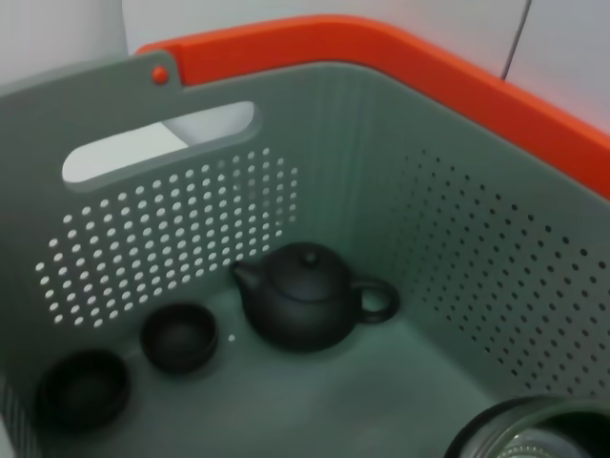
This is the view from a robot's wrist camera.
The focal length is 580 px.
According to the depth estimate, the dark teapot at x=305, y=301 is 39.5 cm from the camera.
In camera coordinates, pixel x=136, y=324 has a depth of 38.2 cm.
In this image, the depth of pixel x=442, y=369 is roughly 40.6 cm.
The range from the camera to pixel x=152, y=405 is 36.5 cm.
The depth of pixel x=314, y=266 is 40.8 cm.
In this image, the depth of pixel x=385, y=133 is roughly 38.6 cm.
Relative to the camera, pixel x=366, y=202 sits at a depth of 42.9 cm.
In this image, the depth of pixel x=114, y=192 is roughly 30.5 cm.
